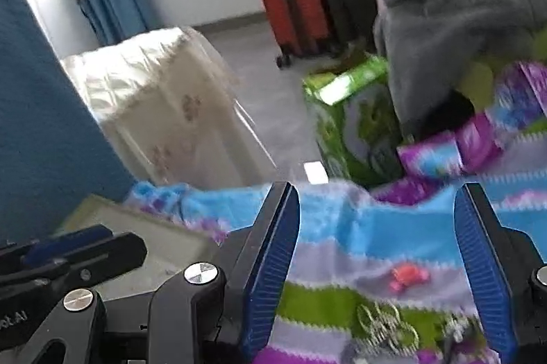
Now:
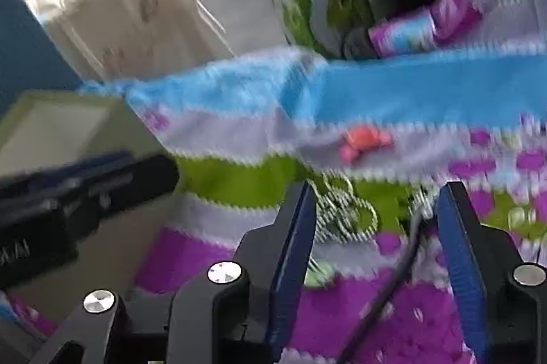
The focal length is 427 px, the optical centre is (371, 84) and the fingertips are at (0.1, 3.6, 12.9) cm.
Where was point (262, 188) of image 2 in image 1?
[323, 308]
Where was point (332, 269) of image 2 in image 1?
out of view
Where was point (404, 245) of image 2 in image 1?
[439, 359]
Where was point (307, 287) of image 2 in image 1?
out of view
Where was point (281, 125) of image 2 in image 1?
[339, 259]
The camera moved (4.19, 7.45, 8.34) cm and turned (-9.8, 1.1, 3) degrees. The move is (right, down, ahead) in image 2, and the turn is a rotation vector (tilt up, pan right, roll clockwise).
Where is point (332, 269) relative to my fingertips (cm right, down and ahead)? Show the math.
Match in image 1: out of view, so can't triangulate
Estimated depth: about 26.0 cm
Right of the camera: about -2.5 cm
Down from the camera: about 12.1 cm
Offset = (right, down, depth) - fingertips = (-2.5, 12.1, 26.0) - (0.1, 3.6, 12.9) = (-2.6, 8.5, 13.1) cm
Between the fingers? no
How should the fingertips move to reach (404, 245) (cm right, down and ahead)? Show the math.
Match in image 1: (439, 359)
Lens distortion: too large to triangulate
Estimated depth: about 27.0 cm
Right of the camera: about 2.2 cm
Down from the camera: about 10.8 cm
Offset = (right, down, depth) - fingertips = (2.2, 10.8, 27.0) - (0.1, 3.6, 12.9) = (2.1, 7.2, 14.1) cm
Between the fingers? no
